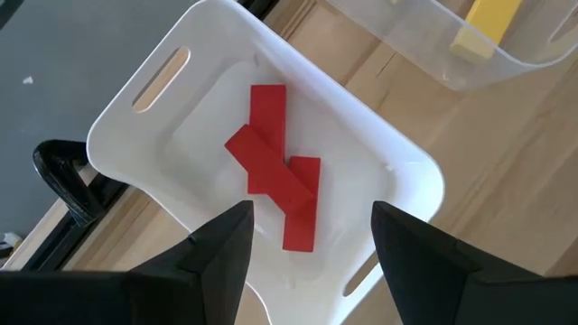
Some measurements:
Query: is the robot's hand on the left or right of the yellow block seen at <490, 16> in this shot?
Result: Left
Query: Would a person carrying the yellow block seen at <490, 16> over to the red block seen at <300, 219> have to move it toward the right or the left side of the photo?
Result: Left
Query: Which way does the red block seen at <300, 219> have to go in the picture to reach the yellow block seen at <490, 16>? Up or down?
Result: Up
